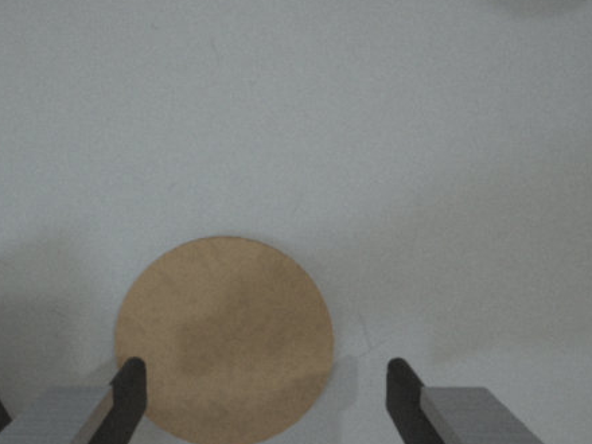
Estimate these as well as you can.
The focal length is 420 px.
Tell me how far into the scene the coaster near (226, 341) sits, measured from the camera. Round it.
0.17 m
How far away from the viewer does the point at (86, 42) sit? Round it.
0.15 m
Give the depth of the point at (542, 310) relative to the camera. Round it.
0.18 m
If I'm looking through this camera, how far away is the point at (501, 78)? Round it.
0.17 m
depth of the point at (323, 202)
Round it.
0.17 m
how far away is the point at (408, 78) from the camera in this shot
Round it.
0.16 m
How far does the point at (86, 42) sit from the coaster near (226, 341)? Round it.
0.13 m
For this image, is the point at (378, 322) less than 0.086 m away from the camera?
No
